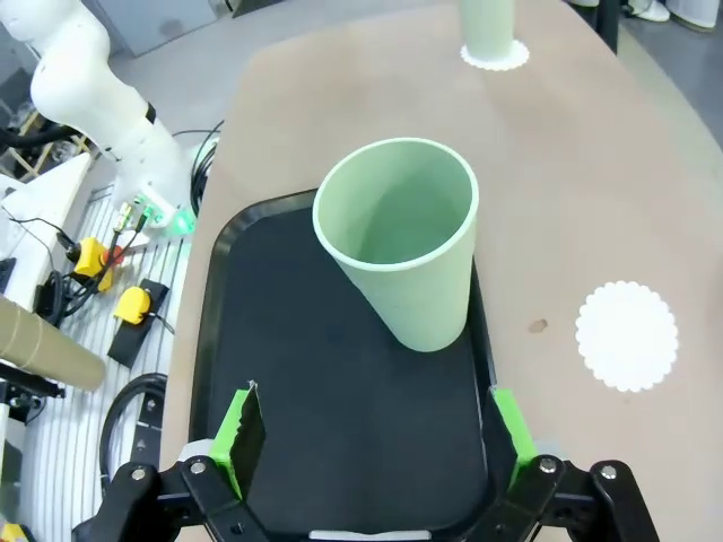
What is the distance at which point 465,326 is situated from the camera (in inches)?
12.85

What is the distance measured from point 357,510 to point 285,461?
0.07 m

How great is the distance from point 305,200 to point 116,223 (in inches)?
17.32

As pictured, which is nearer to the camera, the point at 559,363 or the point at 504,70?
the point at 559,363

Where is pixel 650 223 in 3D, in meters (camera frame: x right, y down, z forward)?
(0.277, -0.061, 0.326)

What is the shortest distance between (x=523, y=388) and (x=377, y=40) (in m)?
0.56

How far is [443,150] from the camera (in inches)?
8.28

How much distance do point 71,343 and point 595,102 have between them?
81.3cm

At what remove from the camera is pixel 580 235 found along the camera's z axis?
1.116 feet

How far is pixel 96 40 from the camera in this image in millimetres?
439

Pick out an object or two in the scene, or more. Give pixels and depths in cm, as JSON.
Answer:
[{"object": "tray cup", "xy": [400, 237], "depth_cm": 29.5}, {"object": "bare coaster", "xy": [628, 335], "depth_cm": 28.8}]

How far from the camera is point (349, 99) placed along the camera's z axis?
1.666ft

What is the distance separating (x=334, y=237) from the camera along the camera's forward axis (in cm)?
22.8

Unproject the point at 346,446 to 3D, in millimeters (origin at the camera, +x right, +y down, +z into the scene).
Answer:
(-14, 126, 305)

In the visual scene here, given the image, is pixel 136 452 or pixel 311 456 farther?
pixel 136 452

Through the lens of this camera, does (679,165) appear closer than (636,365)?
No

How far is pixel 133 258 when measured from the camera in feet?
2.26

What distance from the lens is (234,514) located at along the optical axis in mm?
78
